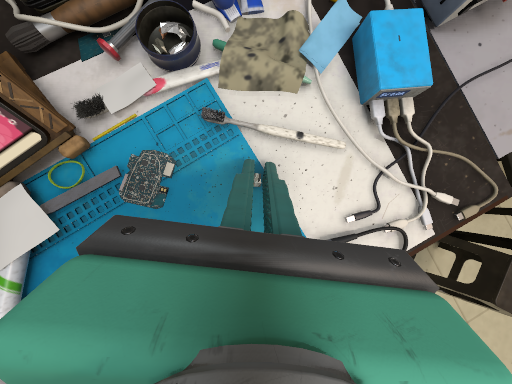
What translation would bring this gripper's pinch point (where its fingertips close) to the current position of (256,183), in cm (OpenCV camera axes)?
(-0.2, 1.4, 0.5)

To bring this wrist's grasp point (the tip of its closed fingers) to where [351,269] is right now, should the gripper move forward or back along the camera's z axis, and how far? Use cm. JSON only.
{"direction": "back", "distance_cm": 13.8}

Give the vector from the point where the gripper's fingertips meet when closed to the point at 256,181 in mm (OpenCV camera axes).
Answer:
(-2, 12, 5)

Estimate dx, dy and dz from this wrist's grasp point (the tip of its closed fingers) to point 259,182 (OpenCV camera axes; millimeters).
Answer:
(1, 13, 5)

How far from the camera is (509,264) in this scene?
59.1 centimetres

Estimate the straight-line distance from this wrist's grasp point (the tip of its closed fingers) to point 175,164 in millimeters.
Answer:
94

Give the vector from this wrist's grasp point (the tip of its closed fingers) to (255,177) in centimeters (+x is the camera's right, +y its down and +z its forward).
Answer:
(-0.4, 0.7, 0.5)

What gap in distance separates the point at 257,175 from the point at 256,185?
0.01m

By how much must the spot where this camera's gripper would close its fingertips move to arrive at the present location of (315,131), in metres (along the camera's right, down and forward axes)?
(0.068, -0.049, 0.014)

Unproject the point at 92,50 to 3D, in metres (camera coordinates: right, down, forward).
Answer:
(-0.186, -0.161, 0.210)

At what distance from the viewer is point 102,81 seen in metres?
0.21

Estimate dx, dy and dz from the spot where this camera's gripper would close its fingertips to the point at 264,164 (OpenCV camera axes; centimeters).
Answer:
(0.7, -0.8, 1.0)

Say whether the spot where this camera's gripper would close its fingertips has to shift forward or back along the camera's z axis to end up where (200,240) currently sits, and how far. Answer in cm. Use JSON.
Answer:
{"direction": "back", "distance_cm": 13.6}

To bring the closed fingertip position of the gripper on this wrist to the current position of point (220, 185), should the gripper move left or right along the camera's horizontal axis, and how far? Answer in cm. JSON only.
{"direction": "left", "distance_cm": 4.3}

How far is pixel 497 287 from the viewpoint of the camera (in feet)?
1.94

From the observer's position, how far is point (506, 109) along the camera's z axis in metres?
0.24

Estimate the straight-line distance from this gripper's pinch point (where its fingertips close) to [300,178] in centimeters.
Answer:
5.2

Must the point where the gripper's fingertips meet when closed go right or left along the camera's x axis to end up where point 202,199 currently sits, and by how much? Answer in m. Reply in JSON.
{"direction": "left", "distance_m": 0.063}
